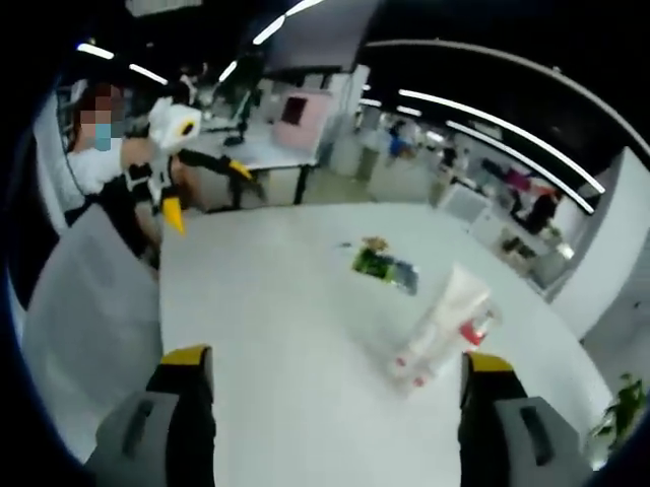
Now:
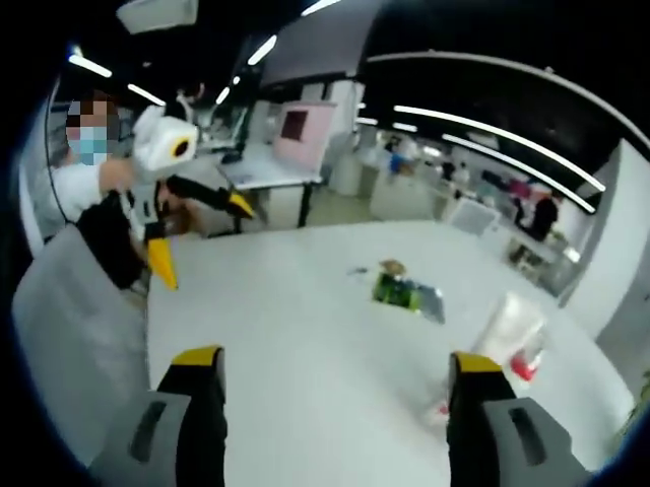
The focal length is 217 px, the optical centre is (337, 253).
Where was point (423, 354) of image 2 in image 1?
[392, 320]
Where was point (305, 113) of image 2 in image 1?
[304, 100]
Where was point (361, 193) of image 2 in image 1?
[359, 174]
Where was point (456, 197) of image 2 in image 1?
[452, 183]
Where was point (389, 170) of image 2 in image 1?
[388, 153]
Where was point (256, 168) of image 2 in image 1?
[256, 150]
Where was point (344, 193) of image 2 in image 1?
[343, 173]
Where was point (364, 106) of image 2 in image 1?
[368, 87]
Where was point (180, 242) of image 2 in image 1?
[184, 216]
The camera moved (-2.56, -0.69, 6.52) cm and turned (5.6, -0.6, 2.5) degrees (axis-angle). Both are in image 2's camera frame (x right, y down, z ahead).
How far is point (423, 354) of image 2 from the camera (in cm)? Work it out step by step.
Same point in image 1: (392, 320)
Lens distortion: too large to triangulate
Estimated depth ≈ 30.7 cm
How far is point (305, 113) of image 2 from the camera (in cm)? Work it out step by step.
Same point in image 1: (304, 100)
Lens distortion: too large to triangulate
Estimated depth ≈ 61.0 cm
